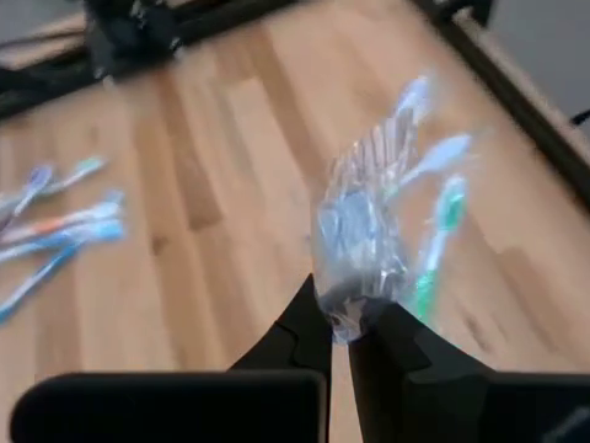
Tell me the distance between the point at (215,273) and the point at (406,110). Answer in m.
Roughly 0.275 m.
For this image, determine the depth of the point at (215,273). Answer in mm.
Roughly 397 mm.
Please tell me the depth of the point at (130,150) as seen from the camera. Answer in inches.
Roughly 19.3 in.
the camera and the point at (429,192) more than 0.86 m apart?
No.
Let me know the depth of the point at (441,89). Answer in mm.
Roughly 452 mm.
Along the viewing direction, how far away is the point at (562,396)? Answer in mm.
Roughly 35 mm.
